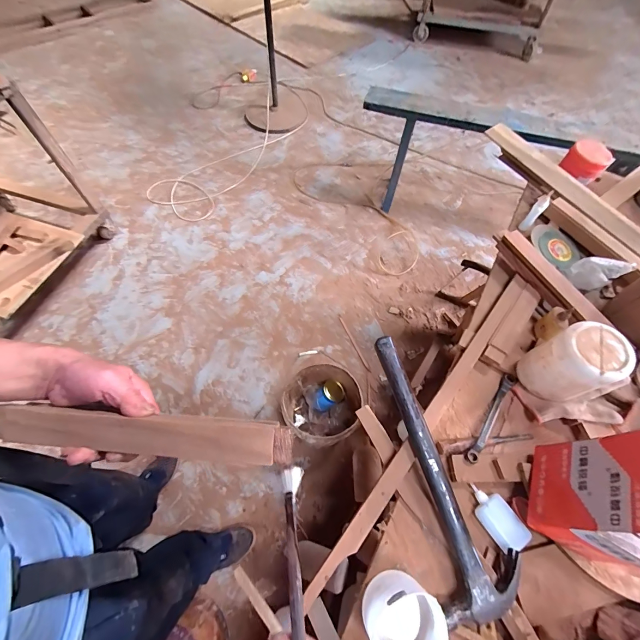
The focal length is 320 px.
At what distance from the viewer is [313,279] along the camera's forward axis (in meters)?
1.526

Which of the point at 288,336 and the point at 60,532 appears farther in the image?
the point at 288,336

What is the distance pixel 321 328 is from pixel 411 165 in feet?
3.932

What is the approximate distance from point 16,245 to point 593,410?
1.869m

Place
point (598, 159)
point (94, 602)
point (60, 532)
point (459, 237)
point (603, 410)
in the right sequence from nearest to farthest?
point (60, 532) < point (94, 602) < point (603, 410) < point (598, 159) < point (459, 237)

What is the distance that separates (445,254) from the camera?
167.2 centimetres

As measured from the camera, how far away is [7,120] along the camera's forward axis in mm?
1777

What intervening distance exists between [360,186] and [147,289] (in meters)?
1.249

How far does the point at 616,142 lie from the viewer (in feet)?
4.234

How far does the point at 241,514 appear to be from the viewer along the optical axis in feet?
3.629

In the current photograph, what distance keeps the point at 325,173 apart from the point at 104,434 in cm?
186.5

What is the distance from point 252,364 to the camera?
4.434 feet

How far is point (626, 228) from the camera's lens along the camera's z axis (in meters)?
0.742

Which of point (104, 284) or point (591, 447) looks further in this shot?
point (104, 284)

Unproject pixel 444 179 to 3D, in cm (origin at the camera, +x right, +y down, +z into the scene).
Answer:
(73.3, -82.5, 190.6)

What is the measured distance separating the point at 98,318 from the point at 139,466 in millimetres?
672

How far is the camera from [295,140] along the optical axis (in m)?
2.048

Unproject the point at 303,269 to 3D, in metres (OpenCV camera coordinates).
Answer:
(-0.081, -0.247, 1.585)

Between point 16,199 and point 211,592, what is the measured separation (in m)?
1.836

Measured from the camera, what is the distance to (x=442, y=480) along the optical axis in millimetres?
488

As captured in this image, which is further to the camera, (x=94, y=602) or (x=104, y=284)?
(x=104, y=284)

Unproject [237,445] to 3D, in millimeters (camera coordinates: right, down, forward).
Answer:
(-79, 120, 310)

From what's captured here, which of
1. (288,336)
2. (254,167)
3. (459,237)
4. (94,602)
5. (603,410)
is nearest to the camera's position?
(94,602)
